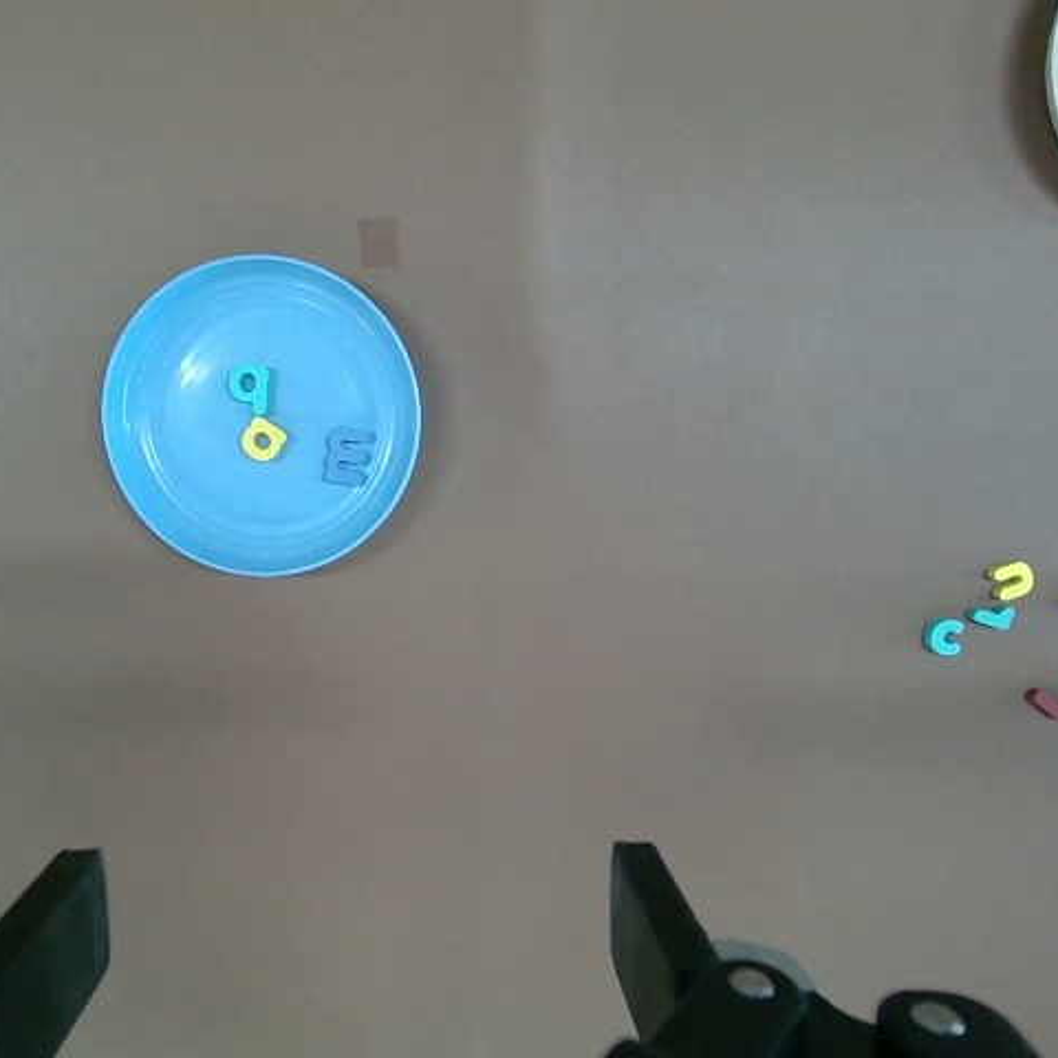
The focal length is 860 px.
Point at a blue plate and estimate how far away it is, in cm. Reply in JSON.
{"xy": [261, 397], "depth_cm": 54.1}
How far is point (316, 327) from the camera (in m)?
0.539
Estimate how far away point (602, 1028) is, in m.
0.619
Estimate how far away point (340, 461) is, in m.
0.552
